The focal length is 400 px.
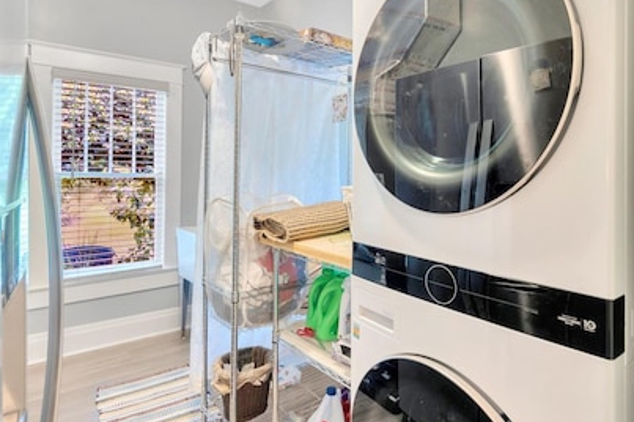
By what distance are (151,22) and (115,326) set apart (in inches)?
84.2

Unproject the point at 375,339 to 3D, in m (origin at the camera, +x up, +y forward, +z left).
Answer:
(-0.31, 0.99, -0.15)

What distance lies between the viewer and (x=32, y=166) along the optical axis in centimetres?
252

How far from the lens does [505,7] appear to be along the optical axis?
674 mm

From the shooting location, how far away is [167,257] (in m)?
3.14

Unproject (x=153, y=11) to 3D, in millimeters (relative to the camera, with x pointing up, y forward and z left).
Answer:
(1416, 2879, 1140)

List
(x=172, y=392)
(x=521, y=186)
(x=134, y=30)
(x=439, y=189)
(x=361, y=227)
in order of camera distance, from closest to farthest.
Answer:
(x=521, y=186)
(x=439, y=189)
(x=361, y=227)
(x=172, y=392)
(x=134, y=30)

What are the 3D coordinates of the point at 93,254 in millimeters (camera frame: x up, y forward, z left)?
(-282, 2923, 1503)

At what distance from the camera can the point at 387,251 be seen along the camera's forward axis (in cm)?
94

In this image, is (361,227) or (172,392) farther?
(172,392)

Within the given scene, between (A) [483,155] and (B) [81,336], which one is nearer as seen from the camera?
(A) [483,155]

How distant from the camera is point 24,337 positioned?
815 millimetres

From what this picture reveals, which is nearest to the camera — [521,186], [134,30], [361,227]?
[521,186]

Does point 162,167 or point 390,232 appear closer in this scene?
point 390,232

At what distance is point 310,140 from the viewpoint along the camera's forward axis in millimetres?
1984

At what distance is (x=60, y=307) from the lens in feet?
2.49

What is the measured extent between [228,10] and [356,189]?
8.80 ft

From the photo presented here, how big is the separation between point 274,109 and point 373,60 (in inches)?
38.7

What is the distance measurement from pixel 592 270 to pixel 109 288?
3.00 meters

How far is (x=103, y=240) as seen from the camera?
9.67ft

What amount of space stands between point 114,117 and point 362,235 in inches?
98.3

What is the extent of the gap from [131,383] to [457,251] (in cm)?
237

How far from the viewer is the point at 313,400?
2.15m
